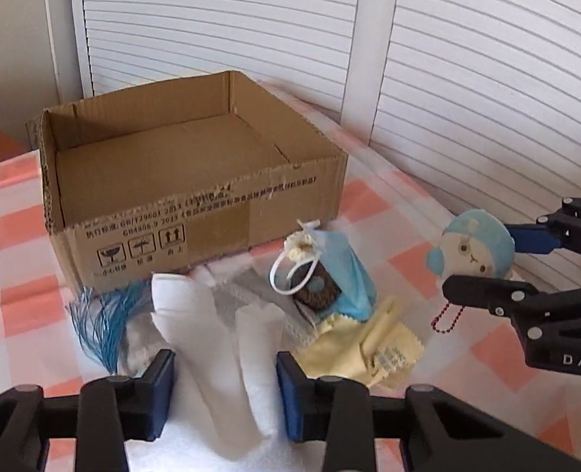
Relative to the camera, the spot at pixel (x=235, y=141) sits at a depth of 49.2cm.
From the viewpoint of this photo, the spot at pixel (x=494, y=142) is 48.5cm away.
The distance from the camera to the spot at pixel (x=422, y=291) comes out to 35.9cm.
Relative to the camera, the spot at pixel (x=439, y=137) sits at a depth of 52.9cm.
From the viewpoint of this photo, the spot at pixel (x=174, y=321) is 14.8cm away.
